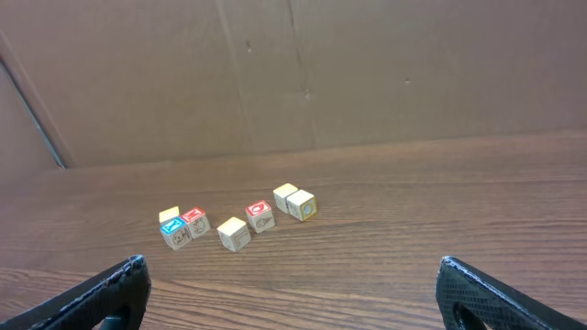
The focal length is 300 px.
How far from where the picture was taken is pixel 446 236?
0.341 m

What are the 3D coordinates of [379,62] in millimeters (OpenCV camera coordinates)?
(160, -182, 536)

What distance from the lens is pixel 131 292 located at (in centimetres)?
8.6

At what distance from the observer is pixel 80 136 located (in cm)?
85.7

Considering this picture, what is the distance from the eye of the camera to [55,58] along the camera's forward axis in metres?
0.750

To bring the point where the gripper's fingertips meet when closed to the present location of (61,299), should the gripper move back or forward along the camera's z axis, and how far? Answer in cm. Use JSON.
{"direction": "back", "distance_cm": 3.0}

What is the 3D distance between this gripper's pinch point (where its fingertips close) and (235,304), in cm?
25.8

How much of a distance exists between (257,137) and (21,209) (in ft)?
1.872

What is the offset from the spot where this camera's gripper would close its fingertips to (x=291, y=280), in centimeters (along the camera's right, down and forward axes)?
(0.1, 9.5, 23.7)

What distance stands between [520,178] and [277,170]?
390 millimetres

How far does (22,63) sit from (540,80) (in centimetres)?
118.0

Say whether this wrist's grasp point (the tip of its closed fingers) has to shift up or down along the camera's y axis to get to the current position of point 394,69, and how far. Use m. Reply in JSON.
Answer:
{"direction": "up", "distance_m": 0.205}

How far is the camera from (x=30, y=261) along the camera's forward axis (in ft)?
1.555

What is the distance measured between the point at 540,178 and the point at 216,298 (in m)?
0.444

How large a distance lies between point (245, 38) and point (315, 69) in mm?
150

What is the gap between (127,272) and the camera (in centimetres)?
8.4

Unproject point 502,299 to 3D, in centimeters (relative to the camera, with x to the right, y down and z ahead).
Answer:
(4.8, 3.1, 6.7)

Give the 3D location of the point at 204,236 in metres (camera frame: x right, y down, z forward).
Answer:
(-0.127, 0.107, 0.440)

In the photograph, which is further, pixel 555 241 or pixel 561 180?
pixel 561 180

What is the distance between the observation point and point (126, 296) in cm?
8.3

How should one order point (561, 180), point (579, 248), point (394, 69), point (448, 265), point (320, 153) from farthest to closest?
1. point (320, 153)
2. point (394, 69)
3. point (561, 180)
4. point (579, 248)
5. point (448, 265)

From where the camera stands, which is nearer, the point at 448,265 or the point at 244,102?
the point at 448,265

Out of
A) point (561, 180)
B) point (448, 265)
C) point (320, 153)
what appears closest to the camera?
point (448, 265)

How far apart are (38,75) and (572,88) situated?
118.6 cm

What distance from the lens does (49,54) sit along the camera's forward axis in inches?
29.61

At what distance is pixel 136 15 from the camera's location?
627mm

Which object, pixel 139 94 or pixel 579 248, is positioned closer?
pixel 579 248
